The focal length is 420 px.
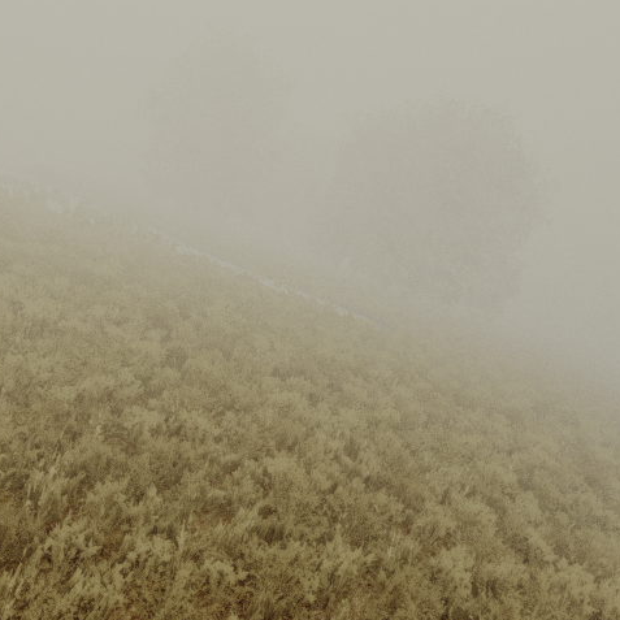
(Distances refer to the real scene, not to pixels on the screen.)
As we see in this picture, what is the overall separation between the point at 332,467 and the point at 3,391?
4242mm

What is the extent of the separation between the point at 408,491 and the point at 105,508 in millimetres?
4204

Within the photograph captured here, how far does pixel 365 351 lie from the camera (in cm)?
1259

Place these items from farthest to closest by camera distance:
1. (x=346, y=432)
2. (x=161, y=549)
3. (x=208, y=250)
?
(x=208, y=250), (x=346, y=432), (x=161, y=549)

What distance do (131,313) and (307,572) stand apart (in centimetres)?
673

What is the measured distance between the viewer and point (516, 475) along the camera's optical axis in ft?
24.9

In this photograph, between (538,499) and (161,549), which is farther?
(538,499)

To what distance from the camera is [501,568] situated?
4804mm

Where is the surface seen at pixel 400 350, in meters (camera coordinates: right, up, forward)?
(3.28, -1.42, 14.76)

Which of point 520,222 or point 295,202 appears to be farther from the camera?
point 295,202

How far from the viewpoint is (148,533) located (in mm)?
4218

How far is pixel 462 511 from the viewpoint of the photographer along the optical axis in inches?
235

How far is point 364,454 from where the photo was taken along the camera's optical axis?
22.2 feet

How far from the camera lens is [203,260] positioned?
61.4 ft

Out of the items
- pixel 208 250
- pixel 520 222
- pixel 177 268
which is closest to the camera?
pixel 177 268

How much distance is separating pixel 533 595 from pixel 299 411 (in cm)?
405

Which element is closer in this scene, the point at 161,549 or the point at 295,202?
the point at 161,549

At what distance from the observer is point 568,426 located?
1302cm
